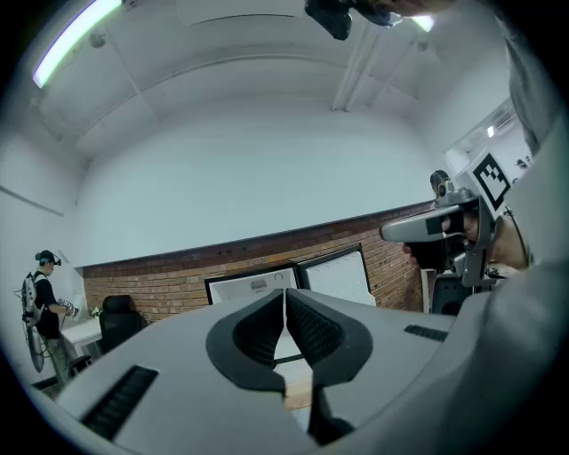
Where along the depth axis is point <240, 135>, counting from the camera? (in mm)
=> ~1037 mm
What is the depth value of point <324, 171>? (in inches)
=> ~41.0 in
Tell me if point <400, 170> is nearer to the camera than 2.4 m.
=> yes
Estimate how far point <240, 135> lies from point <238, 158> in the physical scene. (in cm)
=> ~27.6 cm
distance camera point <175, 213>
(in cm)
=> ~83.5 cm
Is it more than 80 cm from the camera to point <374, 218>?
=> yes
